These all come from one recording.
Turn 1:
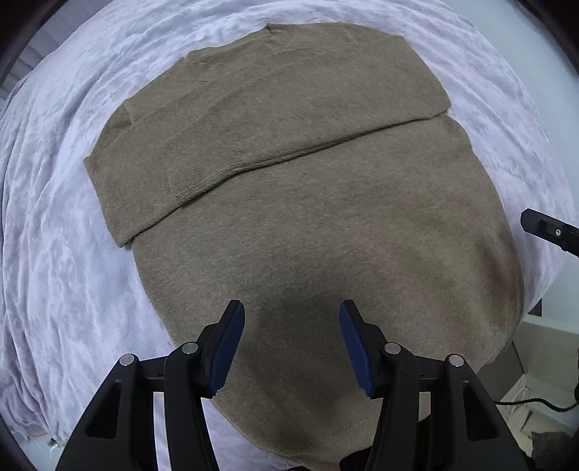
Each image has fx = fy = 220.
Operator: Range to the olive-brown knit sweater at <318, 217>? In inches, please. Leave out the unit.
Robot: 7.4
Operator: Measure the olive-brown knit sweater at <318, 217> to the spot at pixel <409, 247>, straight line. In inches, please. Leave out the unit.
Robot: 3.4
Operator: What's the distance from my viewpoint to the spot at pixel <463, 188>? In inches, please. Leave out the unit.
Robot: 7.2
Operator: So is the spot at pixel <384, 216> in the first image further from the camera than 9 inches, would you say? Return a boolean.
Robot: false
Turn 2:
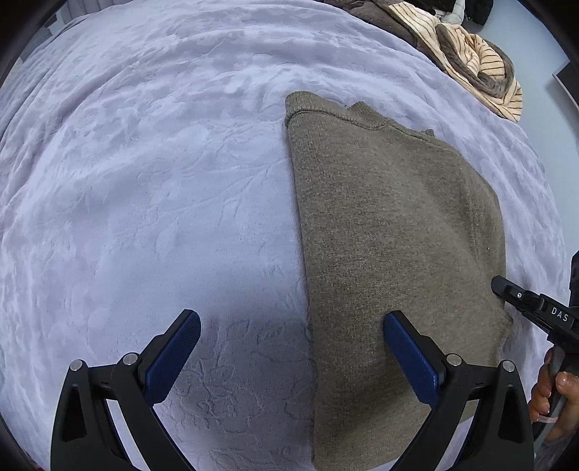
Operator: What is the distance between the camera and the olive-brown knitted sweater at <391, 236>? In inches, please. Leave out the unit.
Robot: 4.9
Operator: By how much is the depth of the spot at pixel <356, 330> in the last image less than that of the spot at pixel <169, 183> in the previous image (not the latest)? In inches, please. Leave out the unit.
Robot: 3.2
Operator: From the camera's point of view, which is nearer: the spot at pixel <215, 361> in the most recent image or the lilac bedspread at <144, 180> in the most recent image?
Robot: spot at pixel <215, 361> in the most recent image
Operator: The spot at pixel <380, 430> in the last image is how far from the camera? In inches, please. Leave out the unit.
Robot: 4.1
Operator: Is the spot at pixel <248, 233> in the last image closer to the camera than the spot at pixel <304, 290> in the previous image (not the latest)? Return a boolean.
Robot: true
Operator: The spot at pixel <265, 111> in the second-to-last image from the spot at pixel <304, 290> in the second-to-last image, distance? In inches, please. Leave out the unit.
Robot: 7.0
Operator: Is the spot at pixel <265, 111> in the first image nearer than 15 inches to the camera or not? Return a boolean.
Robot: true
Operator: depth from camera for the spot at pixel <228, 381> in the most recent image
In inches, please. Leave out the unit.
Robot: 5.1
